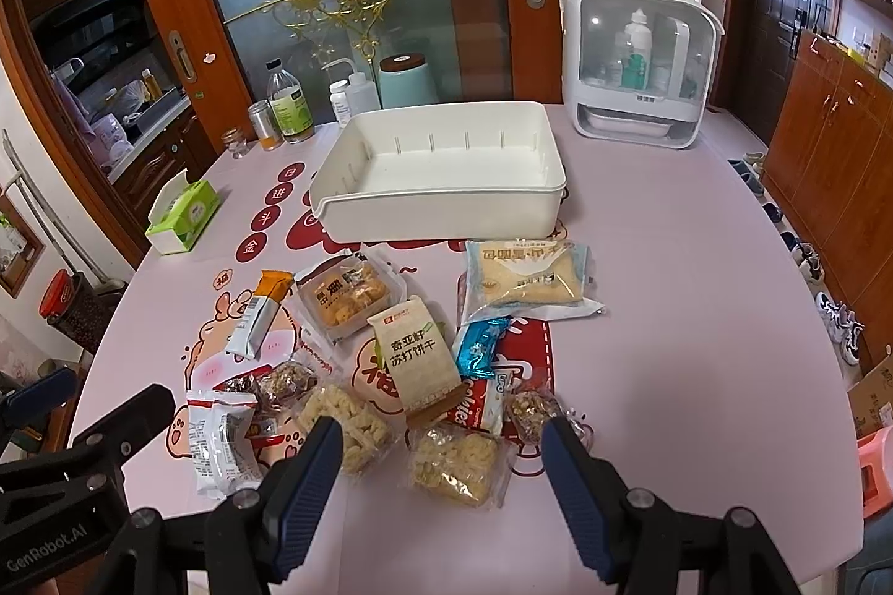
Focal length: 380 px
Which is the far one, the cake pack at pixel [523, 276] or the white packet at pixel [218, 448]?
The cake pack.
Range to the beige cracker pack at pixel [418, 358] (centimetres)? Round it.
35 cm.
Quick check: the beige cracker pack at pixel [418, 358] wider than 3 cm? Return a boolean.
True
